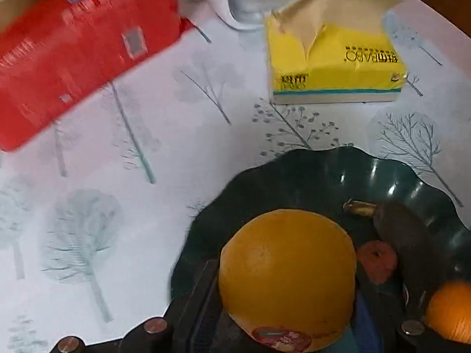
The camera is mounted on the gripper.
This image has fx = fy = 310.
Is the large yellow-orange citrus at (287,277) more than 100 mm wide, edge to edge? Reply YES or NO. NO
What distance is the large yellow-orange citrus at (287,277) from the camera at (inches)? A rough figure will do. About 3 in
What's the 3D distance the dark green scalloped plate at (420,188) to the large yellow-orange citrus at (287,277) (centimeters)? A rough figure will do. About 18 cm
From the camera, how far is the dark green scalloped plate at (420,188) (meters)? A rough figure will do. About 0.23 m
